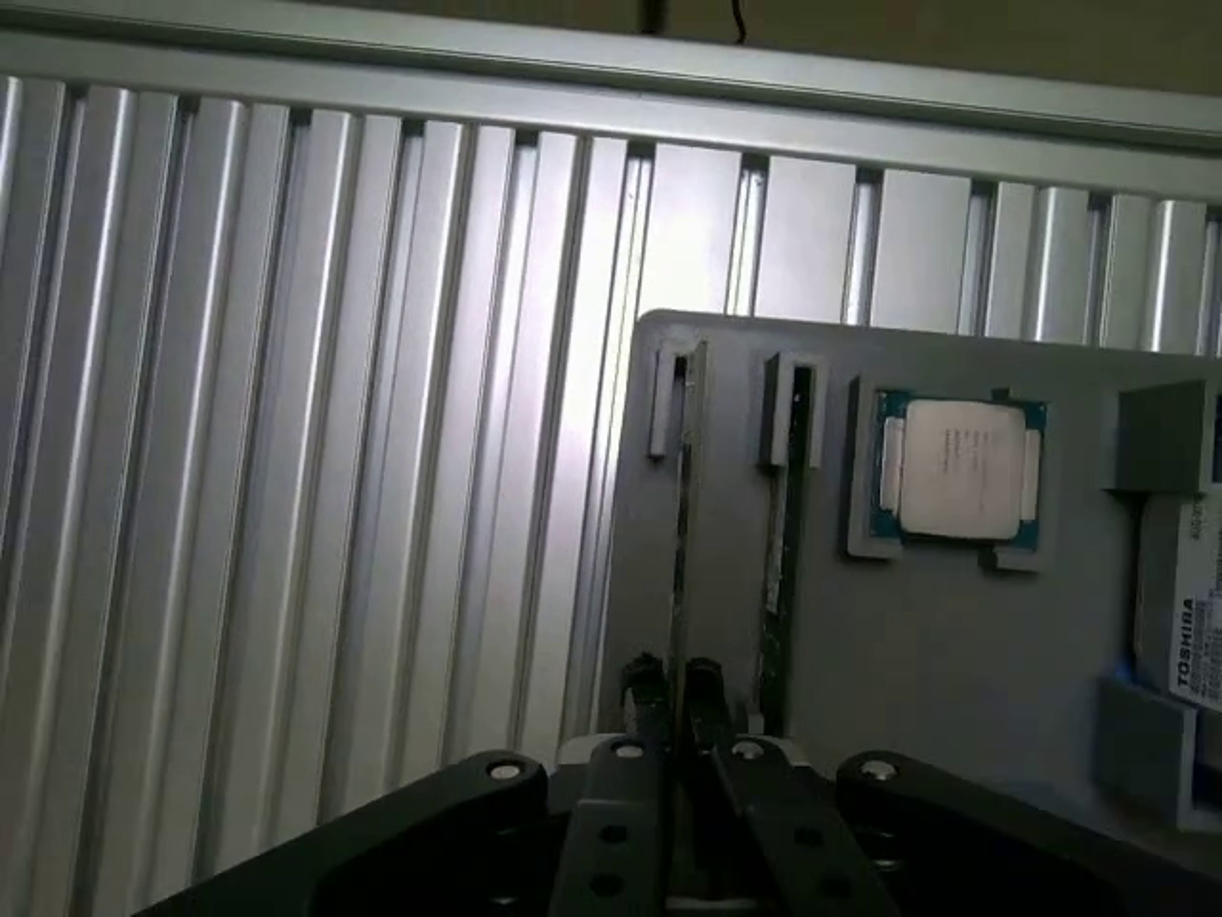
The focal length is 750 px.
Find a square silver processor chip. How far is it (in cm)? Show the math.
Pixel: (957, 453)
Edge pixels: (885, 465), (1030, 473)
Apparent span = √((1030 − 885)² + (473 − 465)²) = 145 px
Actual span ≈ 4.5 cm
Depth = focal length × actual span ÷ apparent span = 750 × 4.5 ÷ 145 = 23.3 cm
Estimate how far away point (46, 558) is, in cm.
25.7
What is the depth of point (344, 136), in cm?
26.2
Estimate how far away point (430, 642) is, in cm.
25.4
